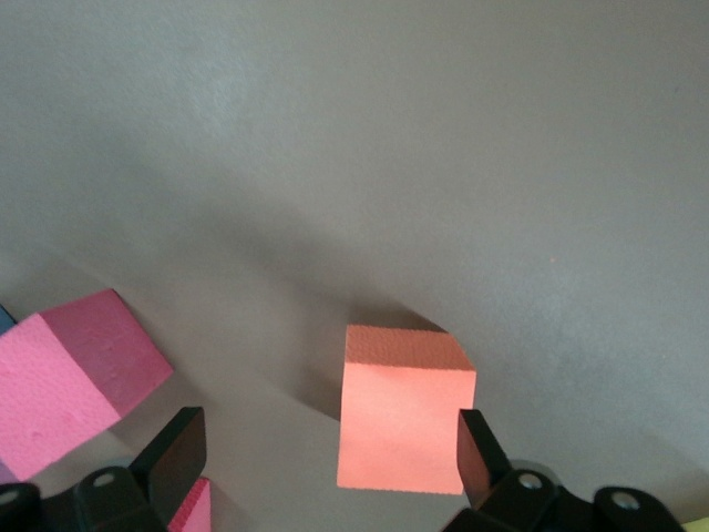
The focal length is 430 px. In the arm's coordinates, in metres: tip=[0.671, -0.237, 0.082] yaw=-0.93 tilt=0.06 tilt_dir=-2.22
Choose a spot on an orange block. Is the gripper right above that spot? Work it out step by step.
Orange block: at (410, 379)
Where the gripper would land: (338, 355)
Offset right in the picture ≈ 0.034 m
Offset up in the picture ≈ 0.009 m, after correcting for the viewing angle (in raw pixels, the point is below the landing spot)
Picture right, in the arm's axes = (cos(yaw), sin(yaw)) = (cos(-0.93), sin(-0.93)) = (0.598, -0.802)
Picture up, in the arm's axes = (-sin(yaw), cos(yaw)) = (0.802, 0.598)
Move = offset right × picture right + offset up × picture up = 0.034 × (0.598, -0.802) + 0.009 × (0.802, 0.598) = (0.028, -0.022) m
Target = tip + move = (0.671, -0.237) + (0.028, -0.022) = (0.699, -0.259) m
Length of the move = √(0.028² + (-0.022)²) = 0.036 m
Lined up (within 0.02 m)? 0.036 ≥ 0.02, so no
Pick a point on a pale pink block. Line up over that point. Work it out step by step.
Pale pink block: at (197, 510)
Where the gripper would land: (338, 355)
Offset right in the picture ≈ -0.083 m
Offset up in the picture ≈ -0.085 m
Picture right, in the arm's axes = (cos(yaw), sin(yaw)) = (cos(-0.93), sin(-0.93)) = (0.598, -0.802)
Picture up, in the arm's axes = (-sin(yaw), cos(yaw)) = (0.802, 0.598)
Move = offset right × picture right + offset up × picture up = -0.083 × (0.598, -0.802) + (-0.085) × (0.802, 0.598) = (-0.118, 0.016) m
Target = tip + move = (0.671, -0.237) + (-0.118, 0.016) = (0.553, -0.221) m
Length of the move = √((-0.118)² + 0.016²) = 0.119 m
Lined up already (within 0.02 m)? 0.119 ≥ 0.02, so no
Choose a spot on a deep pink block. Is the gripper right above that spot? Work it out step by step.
Deep pink block: at (80, 362)
Where the gripper would land: (338, 355)
Offset right in the picture ≈ -0.114 m
Offset up in the picture ≈ 0.019 m
Picture right, in the arm's axes = (cos(yaw), sin(yaw)) = (cos(-0.93), sin(-0.93)) = (0.598, -0.802)
Picture up, in the arm's axes = (-sin(yaw), cos(yaw)) = (0.802, 0.598)
Move = offset right × picture right + offset up × picture up = -0.114 × (0.598, -0.802) + 0.019 × (0.802, 0.598) = (-0.053, 0.103) m
Target = tip + move = (0.671, -0.237) + (-0.053, 0.103) = (0.618, -0.134) m
Length of the move = √((-0.053)² + 0.103²) = 0.116 m
Lined up (within 0.02 m)? 0.116 ≥ 0.02, so no
